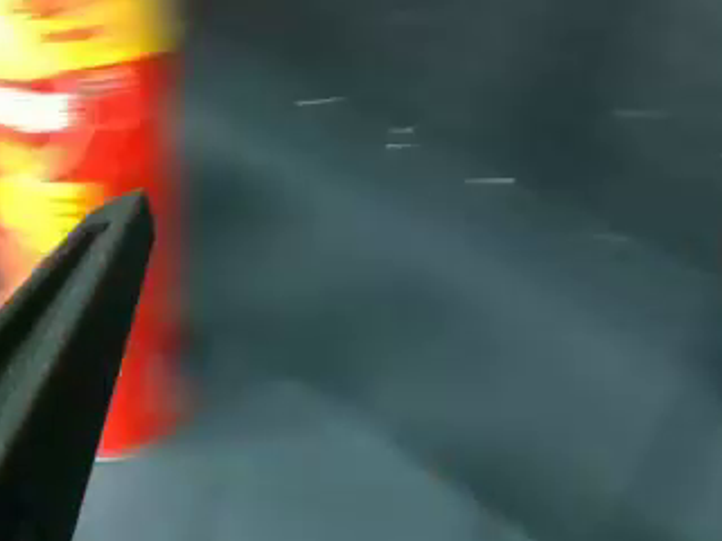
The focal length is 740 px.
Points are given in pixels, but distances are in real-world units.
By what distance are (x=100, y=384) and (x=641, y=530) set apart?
316mm

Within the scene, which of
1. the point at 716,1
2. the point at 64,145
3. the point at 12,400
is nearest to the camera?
the point at 12,400

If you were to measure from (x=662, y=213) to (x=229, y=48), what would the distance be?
0.308m

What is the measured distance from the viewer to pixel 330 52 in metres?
0.470

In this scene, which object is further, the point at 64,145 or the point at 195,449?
the point at 195,449

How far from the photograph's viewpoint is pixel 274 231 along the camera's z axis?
1.557 feet

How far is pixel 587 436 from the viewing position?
1.270 feet

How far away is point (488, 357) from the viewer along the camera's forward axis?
0.417 m

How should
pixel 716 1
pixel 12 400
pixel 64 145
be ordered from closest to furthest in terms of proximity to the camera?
pixel 12 400 → pixel 64 145 → pixel 716 1

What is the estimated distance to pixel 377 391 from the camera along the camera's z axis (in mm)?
388

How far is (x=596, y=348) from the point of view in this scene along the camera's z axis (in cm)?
43.5

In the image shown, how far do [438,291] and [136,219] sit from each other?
1.122ft

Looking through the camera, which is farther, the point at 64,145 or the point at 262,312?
the point at 262,312

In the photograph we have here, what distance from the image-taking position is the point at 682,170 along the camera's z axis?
0.382 m

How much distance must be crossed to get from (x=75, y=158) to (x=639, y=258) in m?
0.306

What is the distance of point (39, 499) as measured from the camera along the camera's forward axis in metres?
0.084

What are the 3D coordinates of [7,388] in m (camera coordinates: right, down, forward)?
(-0.040, 0.014, 0.087)

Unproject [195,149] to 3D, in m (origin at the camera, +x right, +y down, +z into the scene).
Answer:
(-0.119, -0.087, 0.534)

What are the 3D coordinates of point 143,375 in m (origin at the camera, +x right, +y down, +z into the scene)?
(-0.093, 0.045, 0.323)

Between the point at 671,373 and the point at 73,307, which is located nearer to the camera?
the point at 73,307

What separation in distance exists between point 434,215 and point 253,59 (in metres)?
0.165

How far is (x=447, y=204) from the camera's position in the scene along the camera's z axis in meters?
0.472

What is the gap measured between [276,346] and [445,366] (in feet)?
0.305
